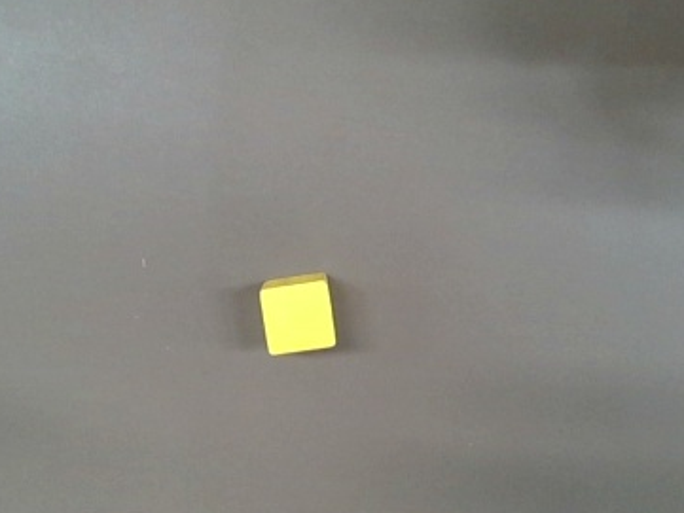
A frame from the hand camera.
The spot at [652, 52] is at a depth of 57 cm.
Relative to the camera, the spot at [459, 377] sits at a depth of 59 cm.
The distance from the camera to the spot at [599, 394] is 59 cm.
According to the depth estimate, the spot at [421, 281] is 58 cm from the camera.
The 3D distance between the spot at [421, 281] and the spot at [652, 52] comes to 24 cm.
